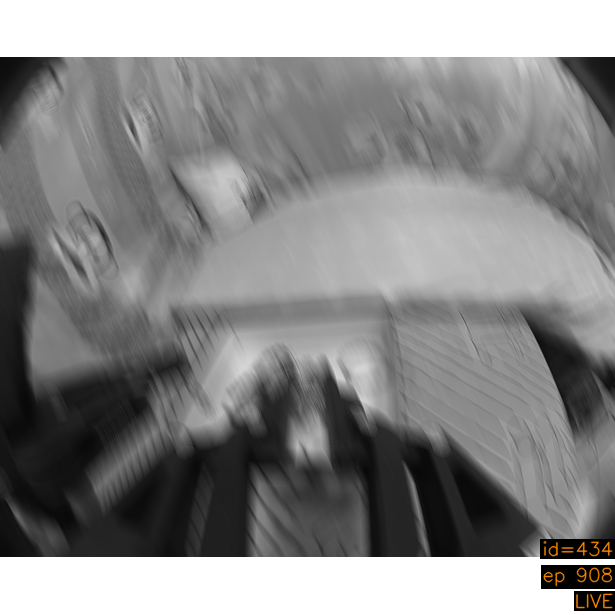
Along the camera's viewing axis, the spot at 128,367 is 0.125 meters out.
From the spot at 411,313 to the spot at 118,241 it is 0.713 meters.
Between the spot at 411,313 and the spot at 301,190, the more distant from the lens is the spot at 301,190.
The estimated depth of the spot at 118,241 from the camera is 0.469 meters.
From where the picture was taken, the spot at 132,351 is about 0.422 meters away.
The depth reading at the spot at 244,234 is 0.723 meters.
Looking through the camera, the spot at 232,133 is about 0.818 meters away.
